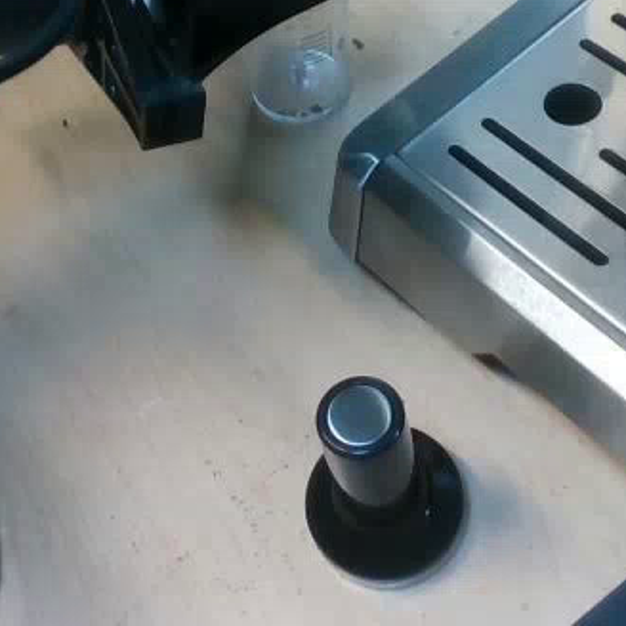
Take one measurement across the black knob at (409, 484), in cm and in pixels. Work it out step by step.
True size: about 4.8 cm
Edge pixels: (313, 472), (464, 491)
Apparent size = sqrt((464 - 313)^2 + (491 - 472)^2) = 152 px
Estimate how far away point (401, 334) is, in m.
0.41
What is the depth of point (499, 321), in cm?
36.2
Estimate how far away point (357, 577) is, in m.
0.36
